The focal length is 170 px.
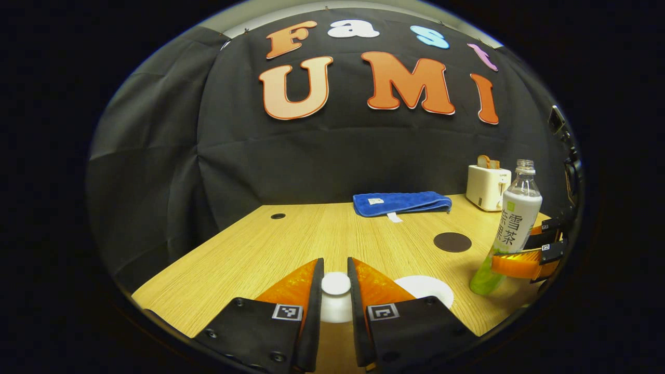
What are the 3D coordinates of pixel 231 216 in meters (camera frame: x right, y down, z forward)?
(-0.501, 0.145, 0.701)

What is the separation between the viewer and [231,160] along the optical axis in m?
0.633

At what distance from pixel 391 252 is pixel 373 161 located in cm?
43.0

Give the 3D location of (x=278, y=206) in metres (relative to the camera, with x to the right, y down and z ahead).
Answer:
(-0.252, 0.083, 0.729)

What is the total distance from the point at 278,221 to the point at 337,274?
0.496m

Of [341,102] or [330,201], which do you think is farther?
[330,201]

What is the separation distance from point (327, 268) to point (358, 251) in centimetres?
9.2

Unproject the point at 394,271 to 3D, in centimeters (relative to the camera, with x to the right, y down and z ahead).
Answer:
(11.6, 17.5, 26.6)

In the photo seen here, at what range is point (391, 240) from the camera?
1.281ft

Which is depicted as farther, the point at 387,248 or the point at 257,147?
the point at 257,147

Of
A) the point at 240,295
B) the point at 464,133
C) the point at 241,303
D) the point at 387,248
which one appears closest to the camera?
the point at 241,303

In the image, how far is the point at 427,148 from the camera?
0.572 metres

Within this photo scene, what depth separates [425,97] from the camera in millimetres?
487

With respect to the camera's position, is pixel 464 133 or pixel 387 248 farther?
pixel 464 133

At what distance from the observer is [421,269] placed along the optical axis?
25.4 centimetres

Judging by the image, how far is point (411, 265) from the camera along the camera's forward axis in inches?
10.77

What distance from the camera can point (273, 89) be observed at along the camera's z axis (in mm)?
555

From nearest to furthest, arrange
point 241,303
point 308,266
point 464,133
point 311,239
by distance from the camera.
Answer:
1. point 241,303
2. point 308,266
3. point 311,239
4. point 464,133

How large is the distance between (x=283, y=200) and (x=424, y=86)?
84.2cm

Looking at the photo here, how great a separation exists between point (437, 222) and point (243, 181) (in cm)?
79.3

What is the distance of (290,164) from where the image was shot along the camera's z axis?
67.0 cm

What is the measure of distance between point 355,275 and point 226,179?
29.66 inches

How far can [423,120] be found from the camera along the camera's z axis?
530mm
